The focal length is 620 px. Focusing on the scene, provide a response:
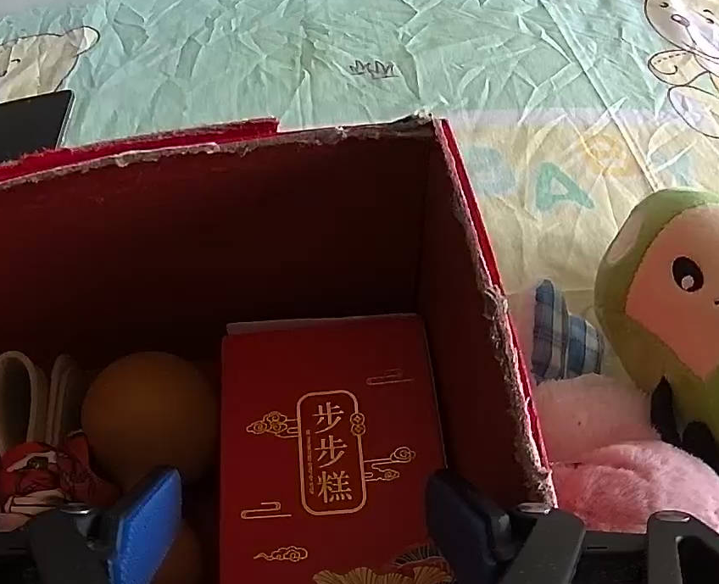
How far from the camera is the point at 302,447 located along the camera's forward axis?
0.718 ft

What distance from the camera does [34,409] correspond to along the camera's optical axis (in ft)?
0.716

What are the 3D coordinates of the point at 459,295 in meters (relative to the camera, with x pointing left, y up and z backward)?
(-0.029, -0.001, -0.182)

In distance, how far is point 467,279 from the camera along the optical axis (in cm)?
16.7

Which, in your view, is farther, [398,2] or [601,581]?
[398,2]

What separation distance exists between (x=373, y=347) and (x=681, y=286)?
0.381ft

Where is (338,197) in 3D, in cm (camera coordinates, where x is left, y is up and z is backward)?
(0.7, 3.2, -21.1)

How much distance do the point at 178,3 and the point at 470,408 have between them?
454 millimetres

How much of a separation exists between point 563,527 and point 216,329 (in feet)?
0.639

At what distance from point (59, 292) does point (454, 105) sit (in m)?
0.273

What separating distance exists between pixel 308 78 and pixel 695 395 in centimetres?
32.7

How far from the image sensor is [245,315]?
9.99 inches

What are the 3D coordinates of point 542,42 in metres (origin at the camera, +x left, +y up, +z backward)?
(-0.140, 0.188, -0.439)

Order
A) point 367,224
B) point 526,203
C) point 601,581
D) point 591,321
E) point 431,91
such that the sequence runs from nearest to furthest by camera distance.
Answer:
1. point 601,581
2. point 367,224
3. point 591,321
4. point 526,203
5. point 431,91

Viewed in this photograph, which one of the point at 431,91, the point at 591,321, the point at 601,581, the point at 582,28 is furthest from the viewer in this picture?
the point at 582,28

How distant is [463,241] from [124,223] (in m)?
0.115

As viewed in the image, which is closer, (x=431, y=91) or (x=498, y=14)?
(x=431, y=91)

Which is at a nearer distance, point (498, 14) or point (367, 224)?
point (367, 224)

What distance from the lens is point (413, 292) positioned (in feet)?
0.834

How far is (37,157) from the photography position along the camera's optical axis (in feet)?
0.611

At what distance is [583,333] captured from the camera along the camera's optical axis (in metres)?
0.276

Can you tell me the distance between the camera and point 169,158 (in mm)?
188

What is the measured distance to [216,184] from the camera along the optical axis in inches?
7.84
